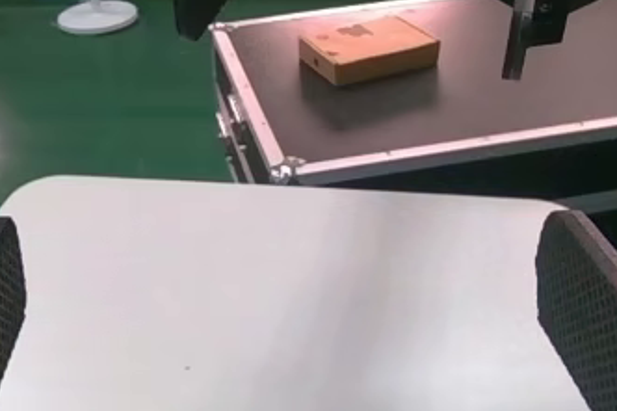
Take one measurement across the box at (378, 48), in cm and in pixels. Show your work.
Real size ~ 26.7 cm
Edges: (304, 64), (430, 37)
Apparent size = sqrt((430 - 304)**2 + (64 - 37)**2) = 129 px
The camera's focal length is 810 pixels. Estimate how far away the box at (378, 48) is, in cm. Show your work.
Depth = focal length * real size / apparent size = 810 * 26.7 / 129 = 167.7 cm
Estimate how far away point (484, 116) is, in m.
1.468
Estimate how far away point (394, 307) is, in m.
0.657
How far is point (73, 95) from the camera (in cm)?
283.3
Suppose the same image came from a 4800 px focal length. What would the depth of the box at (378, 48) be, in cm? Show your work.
Depth = focal length * real size / apparent size = 4800 * 26.7 / 129 = 993.5 cm
